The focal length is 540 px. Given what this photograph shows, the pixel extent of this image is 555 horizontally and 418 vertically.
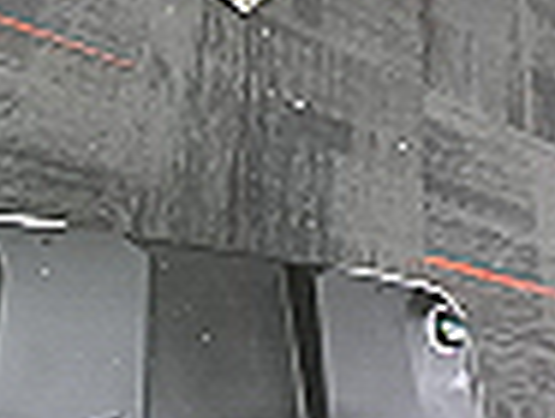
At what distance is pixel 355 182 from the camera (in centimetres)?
104.2

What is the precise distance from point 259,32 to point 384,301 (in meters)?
0.579

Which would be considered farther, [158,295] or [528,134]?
[528,134]

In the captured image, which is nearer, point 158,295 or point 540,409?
point 158,295

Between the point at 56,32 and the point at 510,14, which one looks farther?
the point at 510,14

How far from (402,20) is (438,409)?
0.887m

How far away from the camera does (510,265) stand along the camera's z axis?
4.096 ft

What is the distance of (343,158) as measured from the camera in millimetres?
1037

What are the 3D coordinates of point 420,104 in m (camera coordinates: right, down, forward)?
(0.299, -0.222, 1.200)

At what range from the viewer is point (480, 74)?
1.351 metres

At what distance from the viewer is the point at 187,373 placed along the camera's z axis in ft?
1.622

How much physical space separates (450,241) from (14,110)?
0.868m

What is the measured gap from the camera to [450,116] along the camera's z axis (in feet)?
4.099

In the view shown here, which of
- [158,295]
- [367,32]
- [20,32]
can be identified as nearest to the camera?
[158,295]

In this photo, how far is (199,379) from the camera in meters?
0.500

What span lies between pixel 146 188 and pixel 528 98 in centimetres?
107.9

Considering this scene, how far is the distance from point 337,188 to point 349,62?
0.272m

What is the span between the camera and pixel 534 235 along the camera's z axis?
132.5 cm

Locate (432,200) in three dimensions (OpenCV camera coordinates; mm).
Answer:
(311, -18, 1153)

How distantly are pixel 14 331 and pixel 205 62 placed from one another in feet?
2.056

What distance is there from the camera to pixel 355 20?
1.143 metres

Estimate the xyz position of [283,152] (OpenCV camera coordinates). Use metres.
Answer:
(0.008, -0.100, 0.958)

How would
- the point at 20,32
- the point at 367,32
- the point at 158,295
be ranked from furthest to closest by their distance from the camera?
1. the point at 367,32
2. the point at 20,32
3. the point at 158,295
